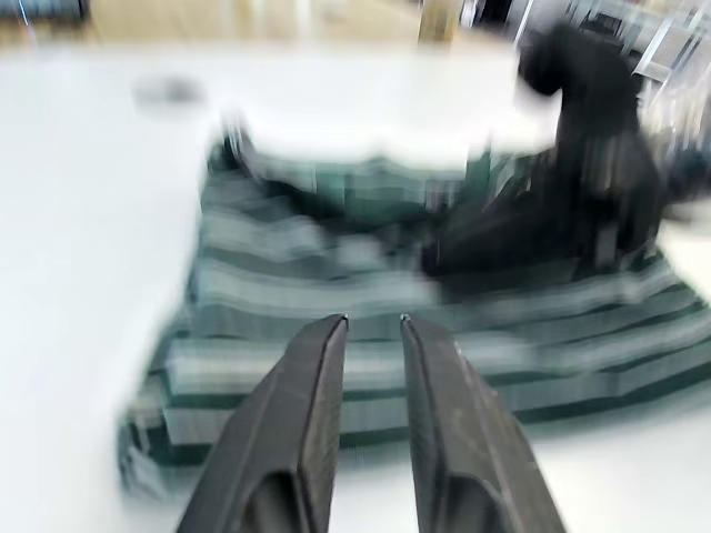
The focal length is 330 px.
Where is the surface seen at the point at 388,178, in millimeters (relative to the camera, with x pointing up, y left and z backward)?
(83, -19, -250)

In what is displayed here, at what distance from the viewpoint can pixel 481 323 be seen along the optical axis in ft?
0.597

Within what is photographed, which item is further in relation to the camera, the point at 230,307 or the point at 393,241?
the point at 393,241

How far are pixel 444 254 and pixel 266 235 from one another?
10.4 cm

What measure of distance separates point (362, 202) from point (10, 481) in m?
0.206

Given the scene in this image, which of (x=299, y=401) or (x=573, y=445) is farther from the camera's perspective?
(x=573, y=445)

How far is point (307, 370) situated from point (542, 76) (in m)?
0.186

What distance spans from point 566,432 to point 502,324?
57 millimetres

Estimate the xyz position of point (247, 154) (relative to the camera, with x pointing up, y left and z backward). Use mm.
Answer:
(94, 81, -235)

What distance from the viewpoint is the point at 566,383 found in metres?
0.166

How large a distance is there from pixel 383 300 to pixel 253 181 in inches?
4.73

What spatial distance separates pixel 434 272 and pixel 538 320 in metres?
0.063

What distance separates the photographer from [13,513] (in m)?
0.104

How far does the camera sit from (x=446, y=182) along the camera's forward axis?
0.259m

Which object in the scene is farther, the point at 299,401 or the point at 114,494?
the point at 114,494

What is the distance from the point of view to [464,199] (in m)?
0.247

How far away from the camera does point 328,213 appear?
0.719 ft

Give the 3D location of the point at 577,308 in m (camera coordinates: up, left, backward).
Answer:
(-0.011, -0.127, -0.200)

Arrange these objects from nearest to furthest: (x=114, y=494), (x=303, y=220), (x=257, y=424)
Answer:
(x=257, y=424) < (x=114, y=494) < (x=303, y=220)

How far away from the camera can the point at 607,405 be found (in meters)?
0.162

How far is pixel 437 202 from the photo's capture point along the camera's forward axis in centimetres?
24.0

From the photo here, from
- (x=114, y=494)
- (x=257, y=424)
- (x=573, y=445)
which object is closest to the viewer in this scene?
(x=257, y=424)

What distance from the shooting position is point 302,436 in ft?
0.186
